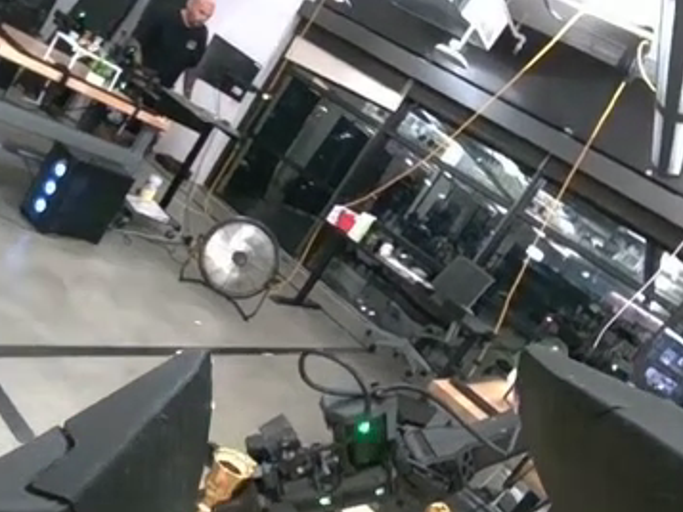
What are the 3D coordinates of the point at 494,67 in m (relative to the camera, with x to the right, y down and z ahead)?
(1.230, -1.522, 5.109)

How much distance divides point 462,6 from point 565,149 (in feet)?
4.35

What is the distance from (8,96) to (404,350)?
3.48 meters

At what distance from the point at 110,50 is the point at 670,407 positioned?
3.89m

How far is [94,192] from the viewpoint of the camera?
3.66 m

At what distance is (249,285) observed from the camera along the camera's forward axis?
14.363 ft

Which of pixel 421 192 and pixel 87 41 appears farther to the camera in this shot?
pixel 421 192

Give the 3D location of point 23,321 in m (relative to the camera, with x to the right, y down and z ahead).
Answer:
(-1.367, 0.284, 2.582)

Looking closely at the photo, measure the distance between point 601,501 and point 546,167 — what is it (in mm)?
5067

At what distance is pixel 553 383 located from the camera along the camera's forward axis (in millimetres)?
93

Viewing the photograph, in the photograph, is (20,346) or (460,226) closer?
(20,346)

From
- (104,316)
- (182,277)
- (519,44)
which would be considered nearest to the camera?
(104,316)

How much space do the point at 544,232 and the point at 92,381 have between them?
11.505ft

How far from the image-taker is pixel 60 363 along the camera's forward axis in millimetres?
2477

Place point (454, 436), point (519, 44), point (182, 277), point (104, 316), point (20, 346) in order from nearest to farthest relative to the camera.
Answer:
point (454, 436) → point (20, 346) → point (104, 316) → point (182, 277) → point (519, 44)

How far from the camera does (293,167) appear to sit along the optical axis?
18.070 ft

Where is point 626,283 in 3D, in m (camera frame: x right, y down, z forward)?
(2.045, 0.202, 4.540)

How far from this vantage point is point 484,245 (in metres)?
4.92

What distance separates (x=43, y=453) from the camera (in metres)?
0.07

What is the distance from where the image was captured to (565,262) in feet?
15.43

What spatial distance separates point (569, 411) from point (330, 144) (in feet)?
17.79

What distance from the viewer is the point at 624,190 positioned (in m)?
4.62

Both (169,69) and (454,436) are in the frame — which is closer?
(454,436)
